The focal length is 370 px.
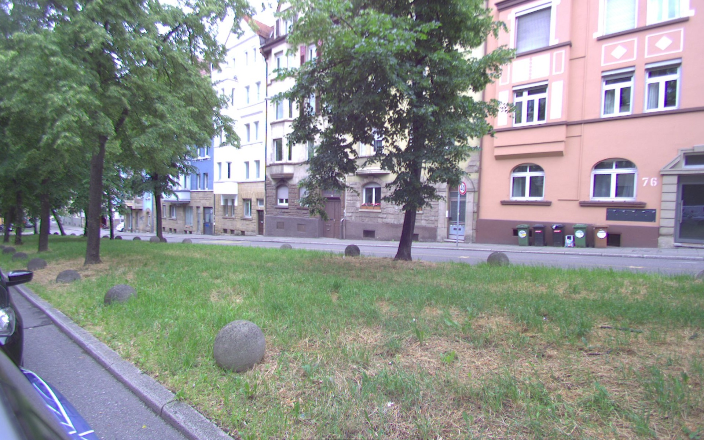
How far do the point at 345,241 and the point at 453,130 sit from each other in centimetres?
1681

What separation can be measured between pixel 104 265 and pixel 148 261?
1118 mm

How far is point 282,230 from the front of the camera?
2860 centimetres

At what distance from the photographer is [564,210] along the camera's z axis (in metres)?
15.5

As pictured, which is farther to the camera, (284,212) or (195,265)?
(284,212)

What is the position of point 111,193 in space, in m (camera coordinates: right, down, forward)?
(-15.26, -1.62, 23.75)

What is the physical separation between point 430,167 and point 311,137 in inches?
108

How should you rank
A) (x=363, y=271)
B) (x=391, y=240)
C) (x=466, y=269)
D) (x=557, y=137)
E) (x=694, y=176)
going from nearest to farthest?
(x=466, y=269) < (x=363, y=271) < (x=694, y=176) < (x=557, y=137) < (x=391, y=240)

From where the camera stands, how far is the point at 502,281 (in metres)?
6.24

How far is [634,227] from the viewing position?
1384 cm

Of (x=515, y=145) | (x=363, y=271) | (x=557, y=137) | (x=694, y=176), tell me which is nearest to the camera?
(x=363, y=271)

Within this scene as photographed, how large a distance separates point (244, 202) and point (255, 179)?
265 centimetres

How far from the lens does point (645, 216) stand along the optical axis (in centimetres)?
1372

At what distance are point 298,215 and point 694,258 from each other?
21643 millimetres

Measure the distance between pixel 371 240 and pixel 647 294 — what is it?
1784 centimetres

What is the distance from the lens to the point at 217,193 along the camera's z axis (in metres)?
33.4

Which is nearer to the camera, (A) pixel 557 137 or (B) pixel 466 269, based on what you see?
(B) pixel 466 269

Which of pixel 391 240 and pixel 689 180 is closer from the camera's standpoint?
pixel 689 180

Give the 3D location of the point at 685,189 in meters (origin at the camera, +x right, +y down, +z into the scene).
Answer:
(12.24, -1.01, 13.20)

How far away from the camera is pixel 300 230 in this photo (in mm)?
27052

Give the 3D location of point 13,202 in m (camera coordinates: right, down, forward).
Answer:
(-21.43, -1.02, 23.53)

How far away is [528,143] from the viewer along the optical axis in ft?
53.1

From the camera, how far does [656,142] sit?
1349 centimetres
